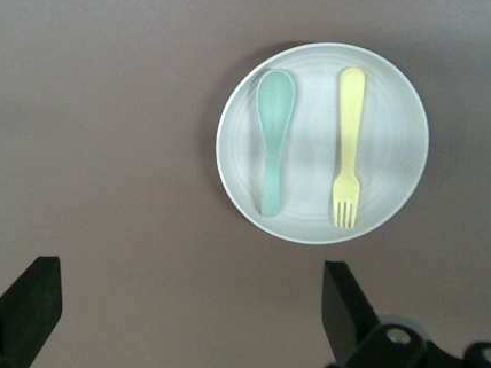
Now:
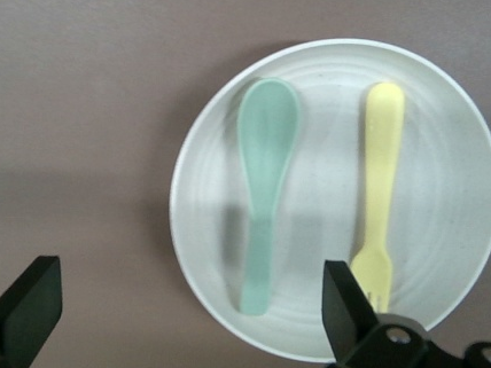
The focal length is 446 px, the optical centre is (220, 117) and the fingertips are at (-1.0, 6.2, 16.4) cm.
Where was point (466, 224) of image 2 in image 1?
[408, 157]
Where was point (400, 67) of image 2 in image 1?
[362, 57]
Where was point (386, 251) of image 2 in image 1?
[355, 176]
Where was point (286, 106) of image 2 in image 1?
[287, 87]
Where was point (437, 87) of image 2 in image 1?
[386, 70]
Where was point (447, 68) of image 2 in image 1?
[393, 57]
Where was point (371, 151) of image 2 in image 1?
[344, 112]
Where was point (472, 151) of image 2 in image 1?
[410, 111]
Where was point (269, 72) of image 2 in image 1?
[275, 64]
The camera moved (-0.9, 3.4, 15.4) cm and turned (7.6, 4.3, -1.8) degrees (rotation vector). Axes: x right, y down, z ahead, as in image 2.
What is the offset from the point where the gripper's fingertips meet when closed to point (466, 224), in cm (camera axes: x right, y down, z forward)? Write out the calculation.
In image 1: (408, 157)
Lens distortion: small
With the camera's turn undone = (408, 157) rotated by (-7.6, -4.3, 1.8) degrees = (371, 221)
Shift in x = 371 - 466 = -95 px
Pixels from centre = 371 - 220 = 151 px
Depth = (focal length × move right - pixels from centre × move ahead) / shift = (446 × (-0.9) - 151 × 15.4) / (-95) = (-401.4 - 2325.4) / (-95) = -2726.8 / (-95) = 28.7 cm
Right of the camera ≈ 16.0 cm
Down from the camera ≈ 7.0 cm
Offset = (right, down, depth) - fingertips = (16.0, 7.0, 28.7) - (-1.0, 6.2, 16.4) = (17.0, 0.8, 12.3) cm
If I closed now, would that point be between the fingertips? no
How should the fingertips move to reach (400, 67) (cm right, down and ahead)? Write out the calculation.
In image 1: (362, 57)
Lens distortion: small
With the camera's turn undone = (362, 57) rotated by (-7.6, -4.3, 1.8) degrees = (326, 121)
Shift in x = 326 - 400 = -74 px
Pixels from centre = 326 - 220 = 106 px
Depth = (focal length × move right - pixels from centre × move ahead) / shift = (446 × (-0.9) - 106 × 15.4) / (-74) = (-401.4 - 1632.4) / (-74) = -2033.8 / (-74) = 27.5 cm
Right of the camera = (x - centre x) × depth / focal length = (400 - 220) × 27.5 / 446 = 11.1 cm
Down from the camera = (y - centre y) × depth / focal length = (67 - 117) × 27.5 / 446 = -3.1 cm
Offset = (right, down, depth) - fingertips = (11.1, -3.1, 27.5) - (-1.0, 6.2, 16.4) = (12.1, -9.3, 11.1) cm
If I closed now, would that point be between the fingertips? no
